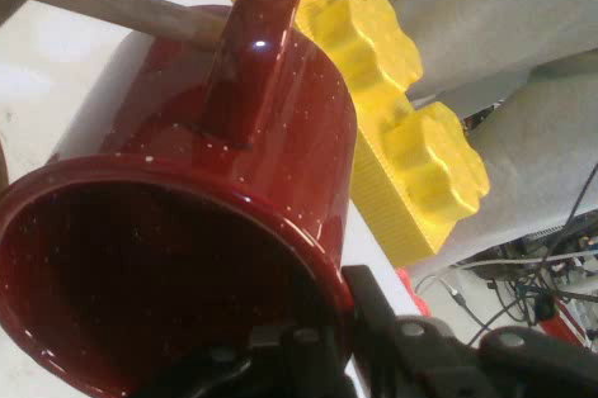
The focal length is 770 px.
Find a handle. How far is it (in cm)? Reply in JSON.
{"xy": [260, 19], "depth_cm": 15.4}
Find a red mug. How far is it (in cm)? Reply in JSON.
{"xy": [170, 222], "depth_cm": 23.5}
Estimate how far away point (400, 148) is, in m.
0.786
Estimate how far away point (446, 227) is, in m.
0.805
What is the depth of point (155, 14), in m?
0.188
